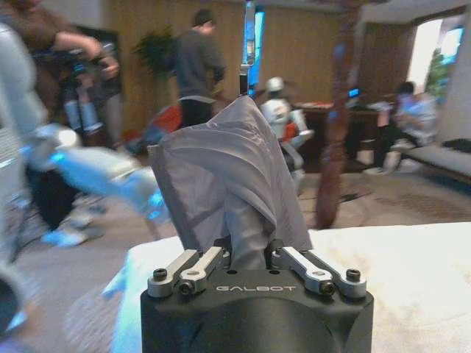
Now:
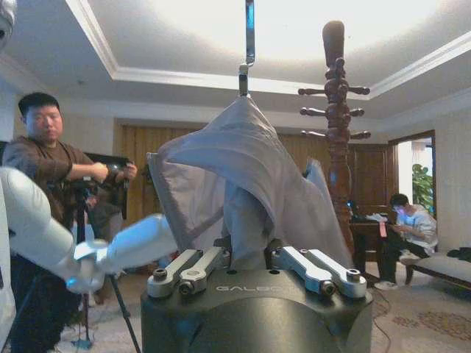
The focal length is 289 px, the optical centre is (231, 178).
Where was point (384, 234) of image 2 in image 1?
[384, 124]
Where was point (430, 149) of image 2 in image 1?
[459, 31]
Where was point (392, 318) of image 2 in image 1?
[374, 199]
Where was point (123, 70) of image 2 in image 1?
out of view
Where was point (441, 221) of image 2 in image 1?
[446, 111]
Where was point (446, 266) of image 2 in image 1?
[437, 155]
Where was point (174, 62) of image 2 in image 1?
out of view
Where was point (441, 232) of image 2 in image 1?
[443, 122]
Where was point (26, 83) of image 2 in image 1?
out of view
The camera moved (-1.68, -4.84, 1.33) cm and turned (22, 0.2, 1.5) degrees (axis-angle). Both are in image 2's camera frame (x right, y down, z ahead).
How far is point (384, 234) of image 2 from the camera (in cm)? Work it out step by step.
Same point in image 1: (384, 124)
Lens distortion: small
With the camera's turn undone = (384, 124) rotated by (-22, -0.2, -1.5) degrees = (383, 232)
Parallax in y = 232 - 234 = -2 px, too small to triangulate
Depth by eye ≈ 344.1 cm
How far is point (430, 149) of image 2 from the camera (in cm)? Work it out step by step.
Same point in image 1: (459, 31)
Lens distortion: small
With the camera's turn undone = (459, 31) rotated by (-22, -0.2, -1.5) degrees = (431, 148)
Parallax in x = 431 - 430 = 1 px, too small to triangulate
Depth by eye ≈ 429.9 cm
